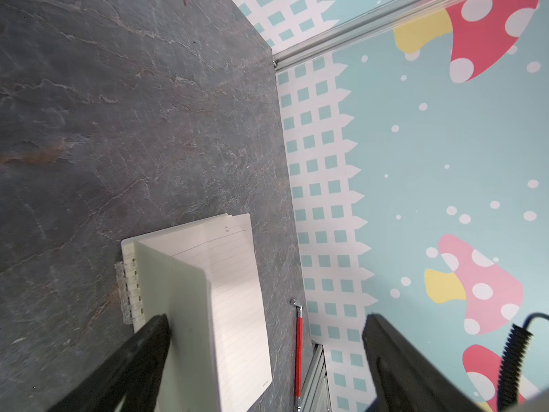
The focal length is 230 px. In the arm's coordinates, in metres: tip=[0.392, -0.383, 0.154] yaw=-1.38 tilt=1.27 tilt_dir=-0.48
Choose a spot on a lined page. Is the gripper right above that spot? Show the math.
Lined page: at (237, 282)
Where the gripper would land: (79, 318)
Gap right in the image ≈ 0.184 m
Gap up in the image ≈ 0.030 m
Image right, in the arm's axes = (cos(yaw), sin(yaw)) = (cos(-1.38), sin(-1.38)) = (0.190, -0.982)
Image up, in the arm's axes = (-sin(yaw), cos(yaw)) = (0.982, 0.190)
Move = gap right × image right + gap up × image up = 0.184 × (0.190, -0.982) + 0.030 × (0.982, 0.190) = (0.064, -0.175) m
Goal = tip + move = (0.392, -0.383) + (0.064, -0.175) = (0.456, -0.558) m
Distance to move = √(0.064² + (-0.175)²) = 0.186 m
Lined up (within 0.02 m)? 0.186 ≥ 0.02, so no
